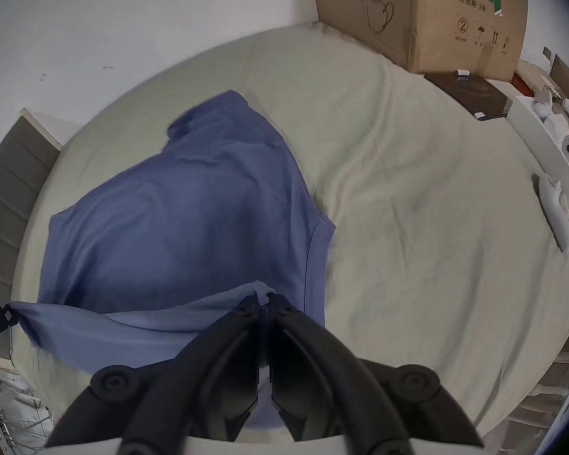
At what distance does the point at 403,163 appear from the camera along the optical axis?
22.8cm

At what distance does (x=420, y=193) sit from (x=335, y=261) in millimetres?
129

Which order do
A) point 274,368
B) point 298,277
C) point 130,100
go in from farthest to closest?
1. point 130,100
2. point 298,277
3. point 274,368

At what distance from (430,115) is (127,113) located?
2.614ft

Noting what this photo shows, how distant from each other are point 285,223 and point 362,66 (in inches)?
15.54

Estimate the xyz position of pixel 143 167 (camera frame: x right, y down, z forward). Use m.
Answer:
(-0.230, -0.097, 0.281)

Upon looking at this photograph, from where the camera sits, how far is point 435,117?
0.825 feet

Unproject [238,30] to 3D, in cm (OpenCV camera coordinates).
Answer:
(-16.2, -78.5, 56.7)

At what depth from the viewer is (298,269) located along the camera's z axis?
0.637ft

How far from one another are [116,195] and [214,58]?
0.555m

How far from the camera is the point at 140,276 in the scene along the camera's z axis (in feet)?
0.726

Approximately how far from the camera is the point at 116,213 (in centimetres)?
25.8

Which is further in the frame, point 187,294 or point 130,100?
point 130,100

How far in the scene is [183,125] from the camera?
301 mm

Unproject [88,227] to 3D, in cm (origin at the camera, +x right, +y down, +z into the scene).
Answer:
(-33.4, 0.7, 25.4)

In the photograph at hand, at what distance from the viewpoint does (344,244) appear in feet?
0.663

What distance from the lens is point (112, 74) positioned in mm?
526

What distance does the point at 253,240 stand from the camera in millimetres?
215

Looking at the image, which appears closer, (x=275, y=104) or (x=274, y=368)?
(x=274, y=368)

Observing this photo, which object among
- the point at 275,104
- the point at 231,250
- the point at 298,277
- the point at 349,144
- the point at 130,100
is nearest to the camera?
the point at 298,277

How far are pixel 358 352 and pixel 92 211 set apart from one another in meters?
0.436

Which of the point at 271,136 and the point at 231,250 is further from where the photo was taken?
the point at 271,136

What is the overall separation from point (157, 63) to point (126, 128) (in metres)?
0.458
